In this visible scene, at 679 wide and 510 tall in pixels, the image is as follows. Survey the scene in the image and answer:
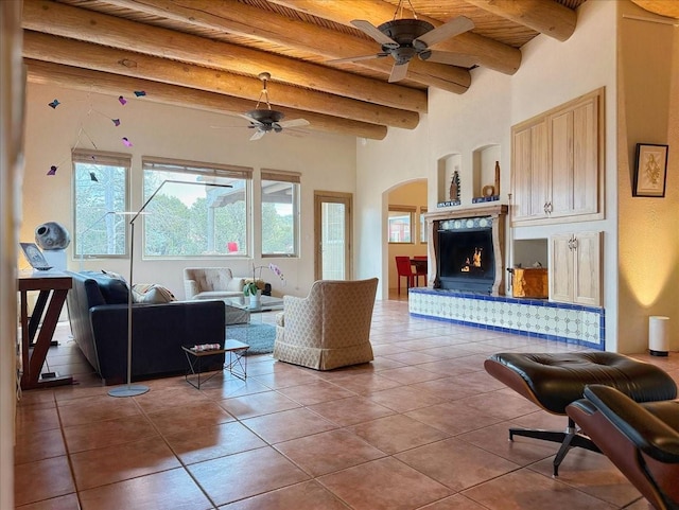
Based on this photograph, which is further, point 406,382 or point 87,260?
point 87,260

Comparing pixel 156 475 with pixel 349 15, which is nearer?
pixel 156 475

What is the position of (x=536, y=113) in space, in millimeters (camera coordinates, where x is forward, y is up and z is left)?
(5816, 1751, -2442)

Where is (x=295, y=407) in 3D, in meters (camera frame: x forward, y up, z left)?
(3.14, -1.02, 0.29)

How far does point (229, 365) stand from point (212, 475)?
6.84 feet

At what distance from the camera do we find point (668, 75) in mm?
4836

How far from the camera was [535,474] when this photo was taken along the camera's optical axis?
2.22m

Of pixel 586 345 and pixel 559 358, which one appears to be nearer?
pixel 559 358

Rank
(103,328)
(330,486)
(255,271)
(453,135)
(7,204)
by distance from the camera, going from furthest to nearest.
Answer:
(255,271), (453,135), (103,328), (330,486), (7,204)

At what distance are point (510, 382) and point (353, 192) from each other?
8.23m

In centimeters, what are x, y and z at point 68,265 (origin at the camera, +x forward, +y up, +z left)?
(733, -17, 424)

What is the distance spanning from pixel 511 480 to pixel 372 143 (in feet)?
27.9

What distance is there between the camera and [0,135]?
19.0 inches

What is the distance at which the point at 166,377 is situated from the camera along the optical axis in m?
3.89

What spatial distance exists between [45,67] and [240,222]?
395 centimetres

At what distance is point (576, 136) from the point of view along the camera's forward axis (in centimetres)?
516

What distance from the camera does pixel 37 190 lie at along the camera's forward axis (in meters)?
7.06

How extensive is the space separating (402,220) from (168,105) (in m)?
6.30

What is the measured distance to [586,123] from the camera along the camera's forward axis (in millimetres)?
5020

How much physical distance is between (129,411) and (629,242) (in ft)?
15.5

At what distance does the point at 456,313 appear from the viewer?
22.3 ft

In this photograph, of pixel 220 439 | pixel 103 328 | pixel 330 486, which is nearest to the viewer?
pixel 330 486

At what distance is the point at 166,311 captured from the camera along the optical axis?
3.87 meters
